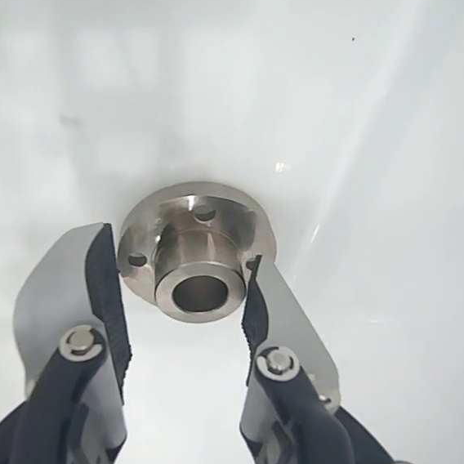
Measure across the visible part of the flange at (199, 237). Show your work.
Real span ~ 4.5 cm
Edges: (152, 303), (235, 189)
Span in pixels = sqrt((235 - 152)**2 + (303 - 189)**2) = 141 px
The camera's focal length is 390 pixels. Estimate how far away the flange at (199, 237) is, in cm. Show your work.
Depth = focal length * real span / span in pixels = 390 * 4.5 / 141 = 12.4 cm
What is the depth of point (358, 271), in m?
0.161
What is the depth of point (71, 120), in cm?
10.7
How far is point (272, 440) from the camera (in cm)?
8.3
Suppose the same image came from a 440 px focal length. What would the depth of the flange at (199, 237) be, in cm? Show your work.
Depth = focal length * real span / span in pixels = 440 * 4.5 / 141 = 14.0 cm
